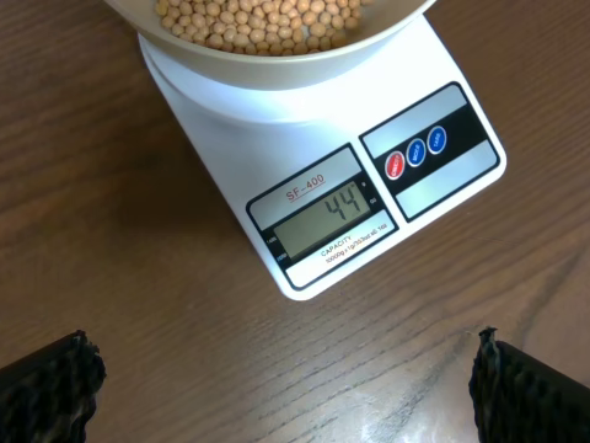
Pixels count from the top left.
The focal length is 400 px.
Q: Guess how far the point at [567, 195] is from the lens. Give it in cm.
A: 25 centimetres
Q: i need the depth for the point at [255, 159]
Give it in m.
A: 0.21 metres
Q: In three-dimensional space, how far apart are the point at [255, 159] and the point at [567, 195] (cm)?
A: 19 centimetres
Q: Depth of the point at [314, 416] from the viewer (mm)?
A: 222 millimetres
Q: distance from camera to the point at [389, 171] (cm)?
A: 22 centimetres
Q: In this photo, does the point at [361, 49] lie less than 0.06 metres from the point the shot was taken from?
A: no
